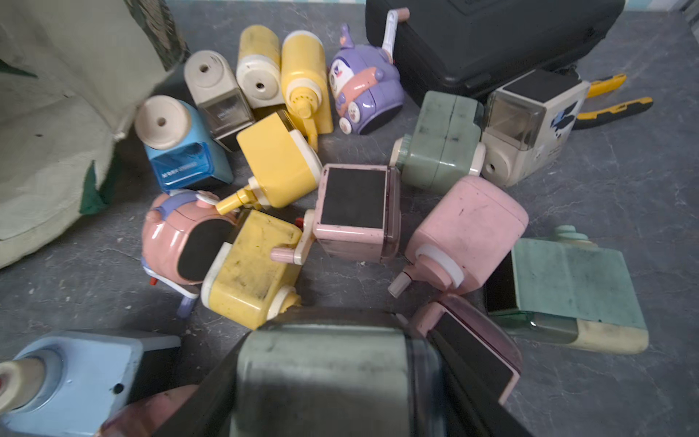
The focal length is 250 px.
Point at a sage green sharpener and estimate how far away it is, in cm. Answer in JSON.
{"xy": [559, 287], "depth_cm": 16.8}
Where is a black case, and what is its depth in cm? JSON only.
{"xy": [467, 44], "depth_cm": 25.6}
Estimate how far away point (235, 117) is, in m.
0.257
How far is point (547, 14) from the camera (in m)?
0.264
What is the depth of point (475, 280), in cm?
15.7
